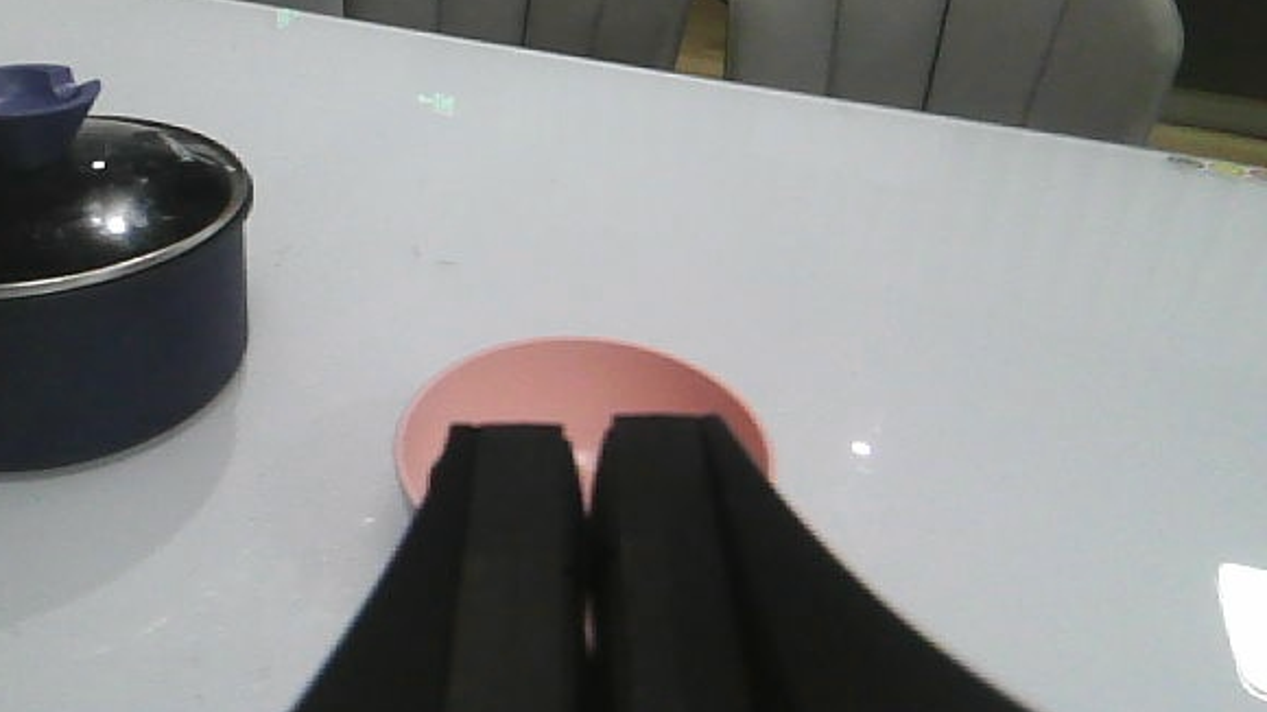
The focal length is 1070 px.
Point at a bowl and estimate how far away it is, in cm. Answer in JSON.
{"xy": [575, 383], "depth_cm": 43.7}
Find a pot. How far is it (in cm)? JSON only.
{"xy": [60, 287], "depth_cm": 39.5}
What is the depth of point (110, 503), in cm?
42.5
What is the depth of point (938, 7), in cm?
117.4
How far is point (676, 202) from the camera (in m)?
0.705
